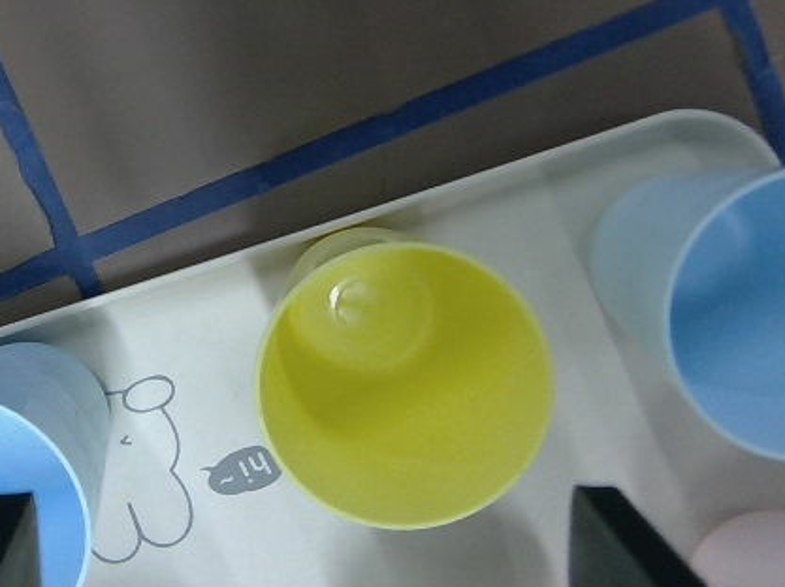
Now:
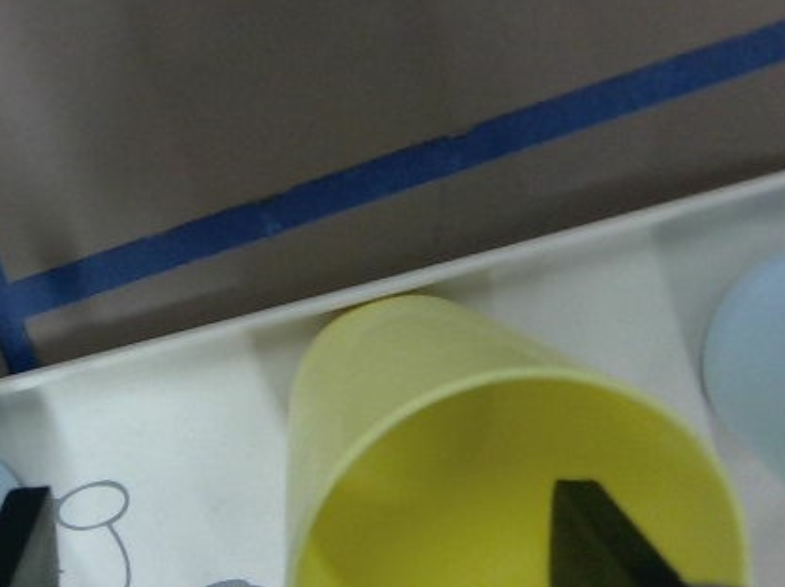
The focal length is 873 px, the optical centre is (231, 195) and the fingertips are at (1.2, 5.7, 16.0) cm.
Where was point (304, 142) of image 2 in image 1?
[280, 124]
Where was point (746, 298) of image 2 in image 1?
[614, 218]
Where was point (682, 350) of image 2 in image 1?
[575, 261]
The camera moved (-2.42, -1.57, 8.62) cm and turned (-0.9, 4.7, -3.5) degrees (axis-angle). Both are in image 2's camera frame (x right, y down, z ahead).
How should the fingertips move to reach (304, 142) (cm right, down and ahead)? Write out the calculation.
Match in image 1: (280, 124)
Lens distortion: small
Without the rotation = (280, 124) rotated by (0.9, -4.7, 3.5) degrees = (213, 111)
Disparity in x = 213 - 304 = -91 px
Pixels from centre = 213 - 231 = -18 px
Depth = (focal length * move right - pixels from centre * move ahead) / disparity = (873 * (-2.42) - (-18) * 8.62) / (-91) = (-2112.66 - (-155.16)) / (-91) = -1957.5 / (-91) = 21.5 cm
Right of the camera = (x - centre x) * depth / focal length = (304 - 231) * 21.5 / 873 = 1.8 cm
Down from the camera = (y - centre y) * depth / focal length = (142 - 195) * 21.5 / 873 = -1.3 cm
From the fingertips = (right, down, depth) - fingertips = (1.8, -1.3, 21.5) - (1.2, 5.7, 16.0) = (0.6, -7.0, 5.5) cm
If I closed now, would that point be between the fingertips? no
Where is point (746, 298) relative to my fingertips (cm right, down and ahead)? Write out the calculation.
Match in image 1: (614, 218)
Lens distortion: small
Without the rotation = (614, 218) rotated by (0.9, -4.7, 3.5) degrees = (530, 224)
Disparity in x = 530 - 746 = -216 px
Pixels from centre = 530 - 231 = 299 px
Depth = (focal length * move right - pixels from centre * move ahead) / disparity = (873 * (-2.42) - 299 * 8.62) / (-216) = (-2112.66 - 2577.38) / (-216) = -4690.04 / (-216) = 21.7 cm
Right of the camera = (x - centre x) * depth / focal length = (746 - 231) * 21.7 / 873 = 12.8 cm
Down from the camera = (y - centre y) * depth / focal length = (298 - 195) * 21.7 / 873 = 2.6 cm
From the fingertips = (right, down, depth) - fingertips = (12.8, 2.6, 21.7) - (1.2, 5.7, 16.0) = (11.6, -3.1, 5.7) cm
If I closed now, would that point be between the fingertips? no
